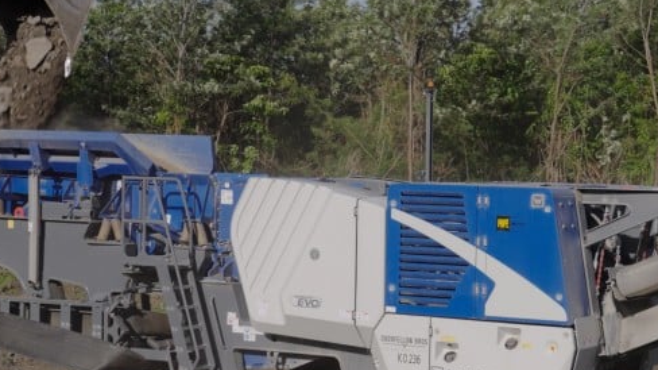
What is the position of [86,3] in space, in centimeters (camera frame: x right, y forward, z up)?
(-245, 1344, 184)

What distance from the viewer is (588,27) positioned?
29.0m

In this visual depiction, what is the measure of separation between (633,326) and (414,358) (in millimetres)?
1749

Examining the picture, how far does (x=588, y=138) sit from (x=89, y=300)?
16290mm

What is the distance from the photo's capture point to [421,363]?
10573mm

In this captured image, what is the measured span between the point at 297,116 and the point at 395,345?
18316mm

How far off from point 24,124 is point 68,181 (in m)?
1.49

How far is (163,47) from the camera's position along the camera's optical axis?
2724 cm

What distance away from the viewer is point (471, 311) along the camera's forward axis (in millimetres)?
10343

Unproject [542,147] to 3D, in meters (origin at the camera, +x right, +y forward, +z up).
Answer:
(4.39, 27.00, 0.76)

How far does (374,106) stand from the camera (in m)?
28.9

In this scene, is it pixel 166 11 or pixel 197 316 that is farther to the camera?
pixel 166 11

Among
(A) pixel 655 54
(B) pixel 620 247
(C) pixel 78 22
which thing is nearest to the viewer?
(B) pixel 620 247

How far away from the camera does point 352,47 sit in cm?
2681

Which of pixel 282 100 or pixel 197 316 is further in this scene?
pixel 282 100

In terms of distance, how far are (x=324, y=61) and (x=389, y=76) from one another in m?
3.75

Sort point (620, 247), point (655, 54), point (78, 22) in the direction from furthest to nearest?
point (655, 54)
point (78, 22)
point (620, 247)

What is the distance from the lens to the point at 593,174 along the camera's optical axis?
24.9 m

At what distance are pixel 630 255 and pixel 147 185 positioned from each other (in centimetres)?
431

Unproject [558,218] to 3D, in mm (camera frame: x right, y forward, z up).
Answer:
(1769, 10107, -254)

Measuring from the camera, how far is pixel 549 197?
10.1 meters

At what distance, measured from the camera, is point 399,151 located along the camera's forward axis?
26.2m

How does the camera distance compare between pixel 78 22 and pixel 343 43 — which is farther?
pixel 343 43
